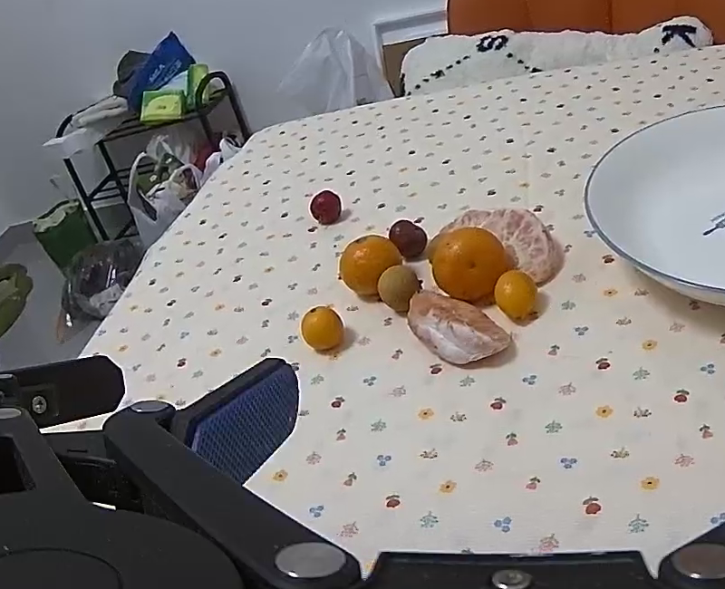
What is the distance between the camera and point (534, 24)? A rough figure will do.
946 mm.
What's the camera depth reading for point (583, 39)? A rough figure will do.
844 mm.
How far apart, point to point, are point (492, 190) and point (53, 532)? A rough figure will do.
457 mm.
